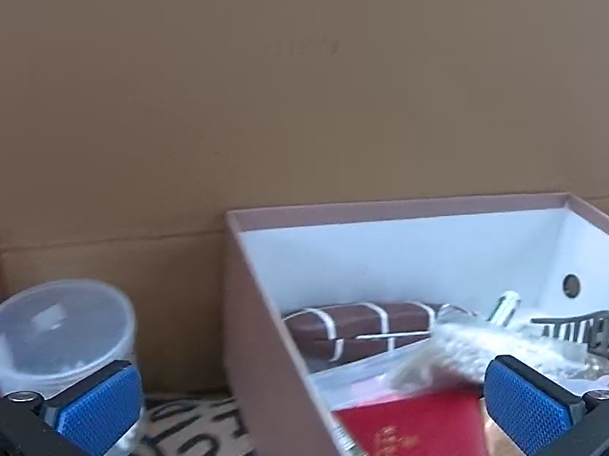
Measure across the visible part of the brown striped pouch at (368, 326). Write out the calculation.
Physical size ≈ 3.7 cm
Opposite edges: (362, 303), (376, 355)
Size in pixels = √((376 - 362)² + (355 - 303)²) = 54 px
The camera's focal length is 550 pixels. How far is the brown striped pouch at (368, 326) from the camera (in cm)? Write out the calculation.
Depth = focal length × physical size / size in pixels = 550 × 3.7 / 54 = 37.7 cm
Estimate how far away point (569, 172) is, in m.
0.436
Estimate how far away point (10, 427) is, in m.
0.081
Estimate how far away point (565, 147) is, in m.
0.421
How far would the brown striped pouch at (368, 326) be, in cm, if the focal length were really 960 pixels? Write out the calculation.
Depth = focal length × physical size / size in pixels = 960 × 3.7 / 54 = 65.8 cm
